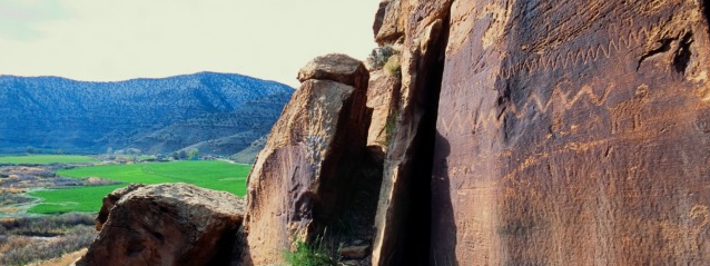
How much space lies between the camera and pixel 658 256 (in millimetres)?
3004

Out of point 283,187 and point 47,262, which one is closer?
point 283,187

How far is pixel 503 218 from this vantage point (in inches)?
160

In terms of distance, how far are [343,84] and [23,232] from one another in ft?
103

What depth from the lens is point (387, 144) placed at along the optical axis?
610cm

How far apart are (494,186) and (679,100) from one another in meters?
1.57

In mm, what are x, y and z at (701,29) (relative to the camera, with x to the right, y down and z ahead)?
(1882, -562, 2898)

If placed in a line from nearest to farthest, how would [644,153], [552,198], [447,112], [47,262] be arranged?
[644,153], [552,198], [447,112], [47,262]

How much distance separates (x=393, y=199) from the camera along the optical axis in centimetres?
513

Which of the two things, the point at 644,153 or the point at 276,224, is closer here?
the point at 644,153

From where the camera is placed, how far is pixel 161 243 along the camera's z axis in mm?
5883

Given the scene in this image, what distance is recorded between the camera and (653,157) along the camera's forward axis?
119 inches

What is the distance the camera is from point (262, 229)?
5.70 meters

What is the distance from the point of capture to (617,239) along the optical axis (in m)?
3.23

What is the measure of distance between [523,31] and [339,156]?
236 cm

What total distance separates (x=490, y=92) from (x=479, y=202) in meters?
0.90

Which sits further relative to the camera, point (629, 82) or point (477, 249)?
point (477, 249)

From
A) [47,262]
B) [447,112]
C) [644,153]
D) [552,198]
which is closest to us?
[644,153]

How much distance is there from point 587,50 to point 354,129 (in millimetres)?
2857

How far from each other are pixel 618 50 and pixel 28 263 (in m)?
26.4

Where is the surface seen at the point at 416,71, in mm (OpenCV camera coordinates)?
(629, -623, 5483)

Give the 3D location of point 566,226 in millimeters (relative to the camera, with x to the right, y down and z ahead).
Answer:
(1409, 622, 3553)

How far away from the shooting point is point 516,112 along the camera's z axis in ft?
13.4
